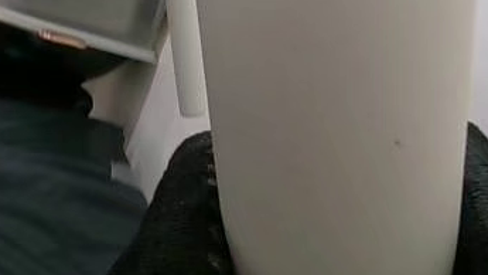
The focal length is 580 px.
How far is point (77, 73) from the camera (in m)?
0.843
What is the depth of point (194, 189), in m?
0.070
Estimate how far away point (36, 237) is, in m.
0.461
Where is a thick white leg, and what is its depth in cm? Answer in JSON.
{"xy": [333, 74], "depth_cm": 5.6}
